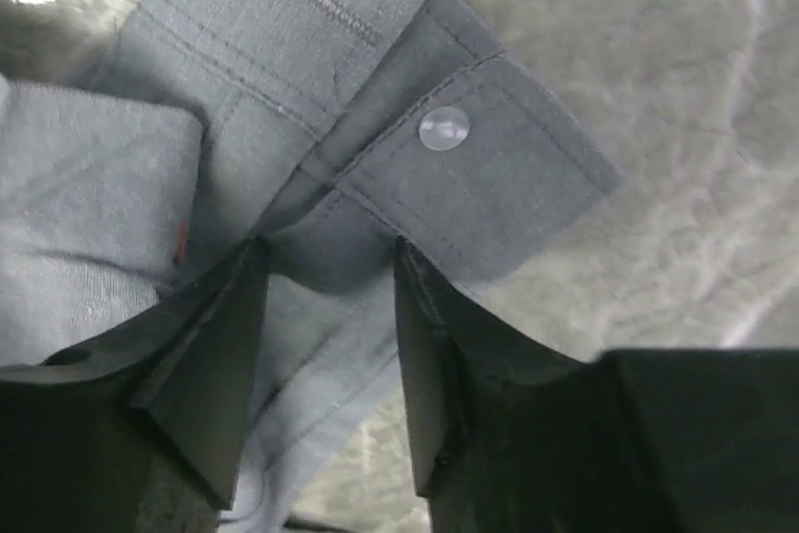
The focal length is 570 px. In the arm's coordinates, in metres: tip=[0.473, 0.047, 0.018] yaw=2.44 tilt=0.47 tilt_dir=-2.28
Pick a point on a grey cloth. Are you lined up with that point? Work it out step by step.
Grey cloth: at (294, 28)
Going straight down, the gripper lands at: (328, 254)
Gap right in the image ~ -0.006 m
Gap up in the image ~ 0.059 m
Image right, in the arm's axes = (cos(yaw), sin(yaw)) = (cos(2.44), sin(2.44)) = (-0.764, 0.645)
Image up, in the arm's axes = (-sin(yaw), cos(yaw)) = (-0.645, -0.764)
Move = gap right * image right + gap up * image up = -0.006 * (-0.764, 0.645) + 0.059 * (-0.645, -0.764) = (-0.033, -0.049) m
Target = tip + move = (0.473, 0.047) + (-0.033, -0.049) = (0.440, -0.002) m
Length of the move = sqrt((-0.033)**2 + (-0.049)**2) = 0.059 m
Lined up (within 0.02 m)? 0.059 >= 0.02, so no
